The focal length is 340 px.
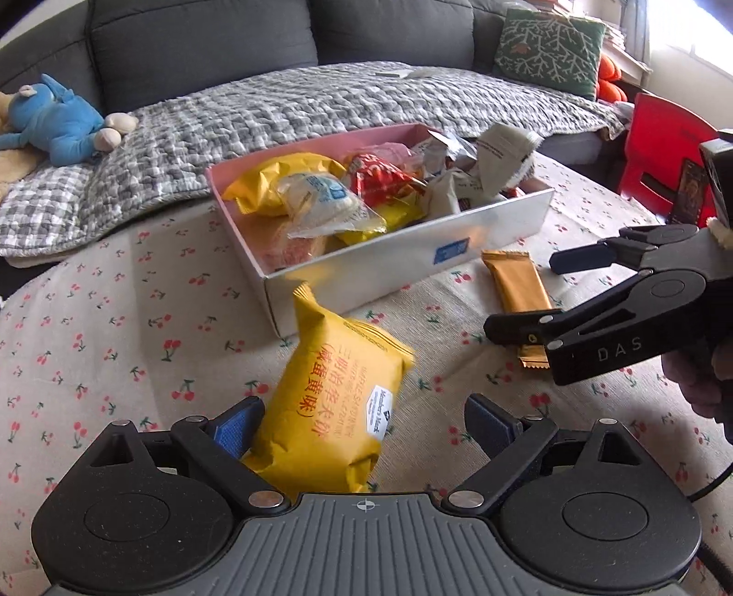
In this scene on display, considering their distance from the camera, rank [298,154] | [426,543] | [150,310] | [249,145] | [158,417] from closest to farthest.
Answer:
[426,543], [158,417], [150,310], [298,154], [249,145]

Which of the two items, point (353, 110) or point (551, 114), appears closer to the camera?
point (353, 110)

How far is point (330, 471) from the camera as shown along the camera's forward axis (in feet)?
0.34

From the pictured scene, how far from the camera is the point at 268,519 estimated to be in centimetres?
5.4

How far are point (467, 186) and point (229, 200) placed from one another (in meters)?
0.20

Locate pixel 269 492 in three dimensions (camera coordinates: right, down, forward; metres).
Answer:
(-0.021, 0.037, 0.063)

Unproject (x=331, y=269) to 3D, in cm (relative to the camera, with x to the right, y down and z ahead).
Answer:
(-1.9, -2.5, 18.1)

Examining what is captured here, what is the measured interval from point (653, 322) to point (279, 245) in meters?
0.21

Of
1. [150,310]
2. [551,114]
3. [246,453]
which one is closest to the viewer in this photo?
[246,453]

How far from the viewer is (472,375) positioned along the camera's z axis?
0.18 meters

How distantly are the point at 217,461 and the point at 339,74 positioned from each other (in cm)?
70.9

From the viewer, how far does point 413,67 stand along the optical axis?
0.79 metres

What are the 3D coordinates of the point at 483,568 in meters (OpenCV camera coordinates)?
(0.019, 0.040, 0.042)

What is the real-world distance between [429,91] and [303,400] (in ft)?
1.63

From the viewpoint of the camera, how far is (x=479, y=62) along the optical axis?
0.91 meters

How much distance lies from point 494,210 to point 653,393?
0.559ft

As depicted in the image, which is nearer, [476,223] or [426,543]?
[426,543]

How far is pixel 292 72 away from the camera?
2.033 feet

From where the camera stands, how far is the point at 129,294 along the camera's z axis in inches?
8.80

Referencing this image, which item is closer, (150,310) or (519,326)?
(519,326)

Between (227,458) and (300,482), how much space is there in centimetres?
3.6

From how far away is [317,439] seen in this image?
0.11 m

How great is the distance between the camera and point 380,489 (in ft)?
0.47
